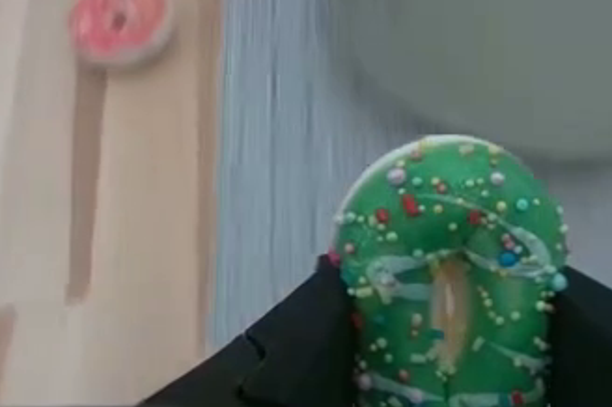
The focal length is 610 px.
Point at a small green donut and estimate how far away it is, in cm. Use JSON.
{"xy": [448, 249], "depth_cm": 9.0}
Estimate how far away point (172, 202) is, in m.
0.256
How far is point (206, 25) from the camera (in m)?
0.296
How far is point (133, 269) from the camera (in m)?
0.244
